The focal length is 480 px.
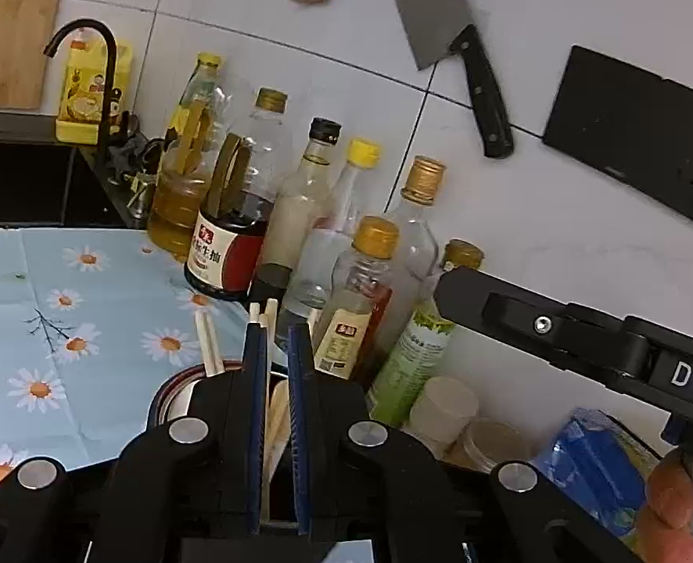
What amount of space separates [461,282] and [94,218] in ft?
2.651

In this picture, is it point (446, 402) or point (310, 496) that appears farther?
point (446, 402)

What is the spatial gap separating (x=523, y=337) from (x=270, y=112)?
1.507 ft

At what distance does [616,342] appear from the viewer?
0.375 feet

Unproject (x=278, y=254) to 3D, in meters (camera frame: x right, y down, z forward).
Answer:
(-0.077, -0.030, 0.538)

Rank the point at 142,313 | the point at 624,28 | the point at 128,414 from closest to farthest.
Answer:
the point at 624,28 < the point at 128,414 < the point at 142,313

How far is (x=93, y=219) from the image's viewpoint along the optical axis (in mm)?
798

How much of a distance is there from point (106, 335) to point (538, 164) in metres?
0.443

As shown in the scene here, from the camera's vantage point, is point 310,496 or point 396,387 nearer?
point 310,496

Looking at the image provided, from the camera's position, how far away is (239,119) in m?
0.533

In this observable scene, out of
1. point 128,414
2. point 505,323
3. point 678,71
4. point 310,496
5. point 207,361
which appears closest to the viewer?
point 310,496

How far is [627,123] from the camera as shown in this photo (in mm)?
317

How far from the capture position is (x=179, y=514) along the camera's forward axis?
0.220 feet

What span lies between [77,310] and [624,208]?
530mm

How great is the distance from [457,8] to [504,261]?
0.240m

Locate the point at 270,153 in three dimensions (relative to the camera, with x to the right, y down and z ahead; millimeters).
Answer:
(-87, -148, 541)

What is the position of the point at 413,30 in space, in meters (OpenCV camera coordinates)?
(0.075, -0.254, 0.446)

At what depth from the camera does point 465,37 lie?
1.294 ft

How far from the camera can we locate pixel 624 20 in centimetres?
30.4

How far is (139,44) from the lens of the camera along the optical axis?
933 mm

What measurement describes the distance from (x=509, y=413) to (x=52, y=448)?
1.280 ft

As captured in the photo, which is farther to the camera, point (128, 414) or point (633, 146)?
point (128, 414)

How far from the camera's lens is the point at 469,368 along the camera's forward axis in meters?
0.451
